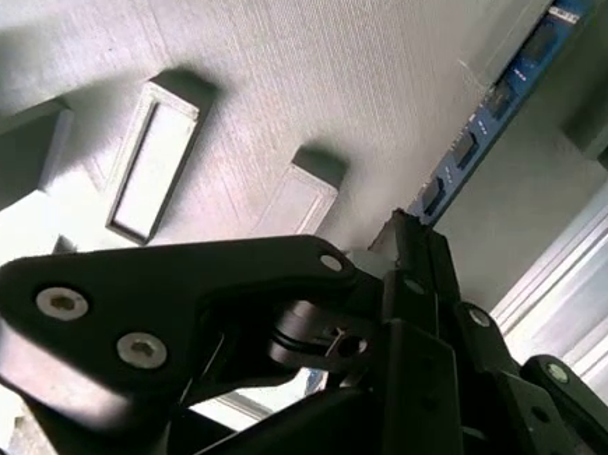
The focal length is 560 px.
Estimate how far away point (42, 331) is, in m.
0.069
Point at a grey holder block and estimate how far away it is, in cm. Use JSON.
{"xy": [175, 99], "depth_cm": 16.0}
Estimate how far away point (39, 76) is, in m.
0.171
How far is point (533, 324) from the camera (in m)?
0.216
